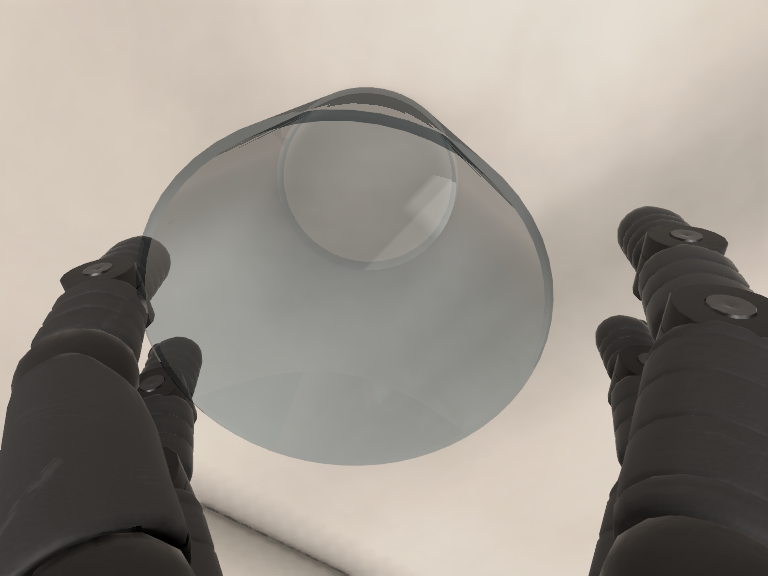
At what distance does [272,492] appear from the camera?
1.106ft

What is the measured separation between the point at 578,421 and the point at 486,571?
0.635ft

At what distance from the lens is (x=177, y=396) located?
120 mm

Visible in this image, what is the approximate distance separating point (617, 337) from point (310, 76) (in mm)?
166

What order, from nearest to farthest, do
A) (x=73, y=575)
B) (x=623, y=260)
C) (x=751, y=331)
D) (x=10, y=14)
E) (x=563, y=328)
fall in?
(x=73, y=575) → (x=751, y=331) → (x=10, y=14) → (x=623, y=260) → (x=563, y=328)

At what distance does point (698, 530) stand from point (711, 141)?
0.759ft

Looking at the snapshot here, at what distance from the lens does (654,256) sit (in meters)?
0.097

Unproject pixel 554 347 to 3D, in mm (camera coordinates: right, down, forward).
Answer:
(107, 37, 267)

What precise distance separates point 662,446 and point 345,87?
0.626ft

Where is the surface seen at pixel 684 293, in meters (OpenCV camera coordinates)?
(0.054, 0.001, 0.077)

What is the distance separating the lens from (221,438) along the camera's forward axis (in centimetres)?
30.8

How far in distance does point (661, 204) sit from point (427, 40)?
0.479ft

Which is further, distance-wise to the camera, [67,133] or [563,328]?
[563,328]

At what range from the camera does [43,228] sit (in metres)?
0.231

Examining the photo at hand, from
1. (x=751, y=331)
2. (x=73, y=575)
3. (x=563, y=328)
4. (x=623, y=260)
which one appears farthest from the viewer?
(x=563, y=328)

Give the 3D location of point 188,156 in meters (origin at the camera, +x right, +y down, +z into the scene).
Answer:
(-0.098, -0.066, 0.212)

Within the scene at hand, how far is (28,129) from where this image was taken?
20.7cm

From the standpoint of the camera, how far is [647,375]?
67 mm

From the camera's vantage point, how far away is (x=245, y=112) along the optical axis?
0.664 ft

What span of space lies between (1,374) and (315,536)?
0.262 meters

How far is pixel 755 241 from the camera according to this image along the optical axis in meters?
0.232

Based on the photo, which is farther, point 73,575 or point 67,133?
point 67,133

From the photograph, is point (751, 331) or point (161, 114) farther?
point (161, 114)
